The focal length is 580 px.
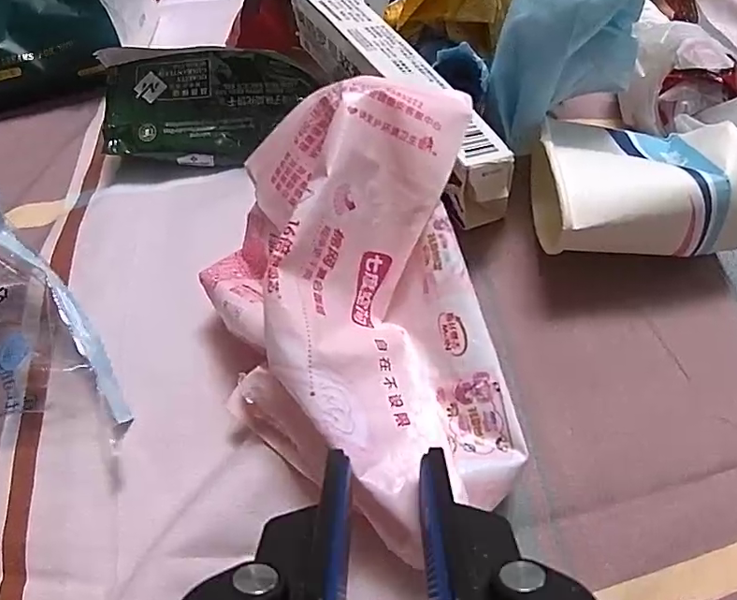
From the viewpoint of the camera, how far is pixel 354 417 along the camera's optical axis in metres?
0.128

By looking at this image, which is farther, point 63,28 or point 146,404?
point 63,28

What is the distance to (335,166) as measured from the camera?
0.500ft

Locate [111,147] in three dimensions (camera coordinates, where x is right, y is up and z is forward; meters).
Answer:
(-0.112, 0.067, 0.228)

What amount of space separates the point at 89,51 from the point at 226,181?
13.2cm

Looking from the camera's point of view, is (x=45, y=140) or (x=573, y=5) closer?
(x=573, y=5)

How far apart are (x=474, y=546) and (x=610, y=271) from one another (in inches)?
5.90

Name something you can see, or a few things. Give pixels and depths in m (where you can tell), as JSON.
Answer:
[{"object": "pink wrapper", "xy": [380, 277], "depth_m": 0.151}, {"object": "tipped paper cup", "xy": [642, 197], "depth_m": 0.172}, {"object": "dark green bag", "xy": [24, 34], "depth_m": 0.259}, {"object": "bench", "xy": [726, 371], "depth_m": 0.176}, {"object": "long carton", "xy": [398, 71]}, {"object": "small green packet", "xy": [202, 99], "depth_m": 0.231}]

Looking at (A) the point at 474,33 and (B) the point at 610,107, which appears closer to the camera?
(A) the point at 474,33

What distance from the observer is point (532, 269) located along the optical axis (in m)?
0.205

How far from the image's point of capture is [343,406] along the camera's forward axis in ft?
0.425

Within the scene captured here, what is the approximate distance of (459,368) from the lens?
0.147m

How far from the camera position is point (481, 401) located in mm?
144

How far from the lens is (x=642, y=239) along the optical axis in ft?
0.583

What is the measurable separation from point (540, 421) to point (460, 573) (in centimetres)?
9.8

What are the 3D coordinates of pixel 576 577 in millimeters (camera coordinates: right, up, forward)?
(57, -76, 138)

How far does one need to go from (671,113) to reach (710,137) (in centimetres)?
5.1

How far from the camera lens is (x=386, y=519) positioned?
122 mm
